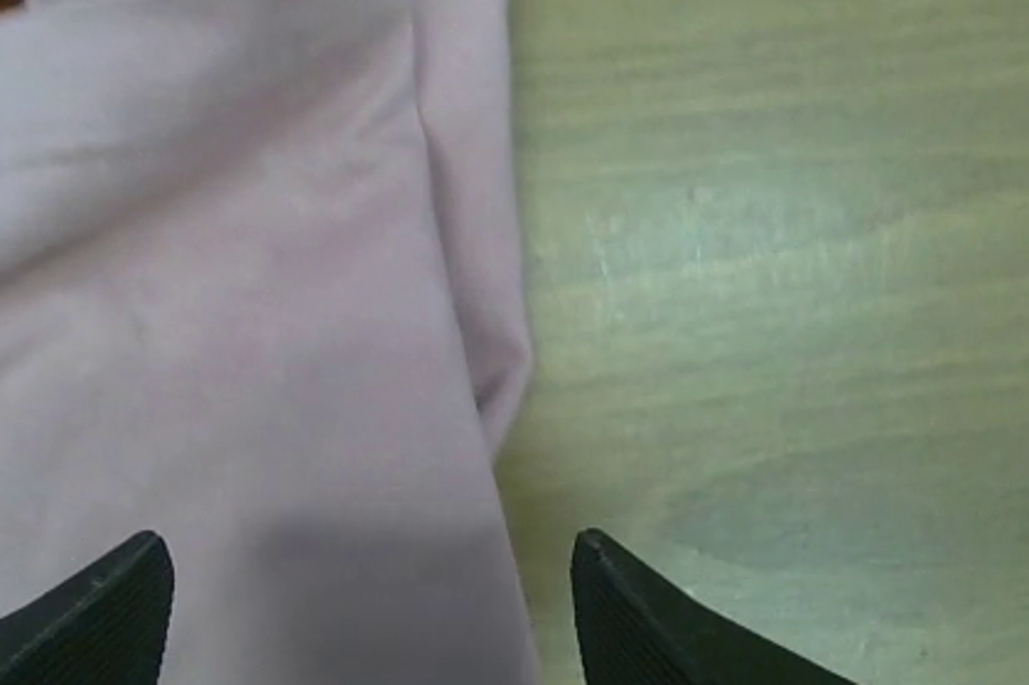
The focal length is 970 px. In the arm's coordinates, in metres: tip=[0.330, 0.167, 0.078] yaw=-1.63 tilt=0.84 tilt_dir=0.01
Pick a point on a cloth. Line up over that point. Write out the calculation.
Cloth: pixel (148, 251)
Where the gripper would land: (399, 509)
Gap right in the picture ≈ -0.054 m
Gap up in the picture ≈ 0.057 m
Picture right, in the arm's axes = (cos(yaw), sin(yaw)) = (cos(-1.63), sin(-1.63)) = (-0.059, -0.998)
Picture up, in the arm's axes = (-sin(yaw), cos(yaw)) = (0.998, -0.059)
Move = gap right × picture right + gap up × picture up = -0.054 × (-0.059, -0.998) + 0.057 × (0.998, -0.059) = (0.060, 0.051) m
Goal = tip + move = (0.330, 0.167) + (0.060, 0.051) = (0.390, 0.218) m
Distance to move = √(0.060² + 0.051²) = 0.079 m
Lined up already (within 0.02 m)? 0.079 ≥ 0.02, so no
